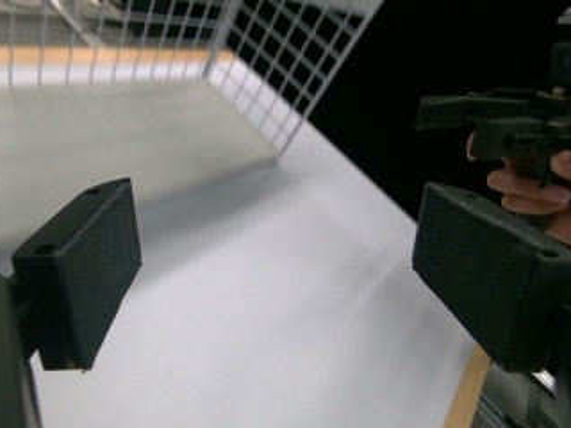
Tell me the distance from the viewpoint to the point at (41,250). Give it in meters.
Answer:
Approximately 0.068 meters.
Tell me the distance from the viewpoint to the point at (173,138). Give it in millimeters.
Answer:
Roughly 385 millimeters.
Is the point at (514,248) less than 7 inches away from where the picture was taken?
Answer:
Yes
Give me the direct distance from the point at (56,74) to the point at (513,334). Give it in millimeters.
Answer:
Around 437 millimeters, point to point.
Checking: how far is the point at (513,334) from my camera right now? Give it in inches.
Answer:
About 3.2 inches from the camera.
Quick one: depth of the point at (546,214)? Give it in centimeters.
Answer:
I'd estimate 34.0 centimeters.
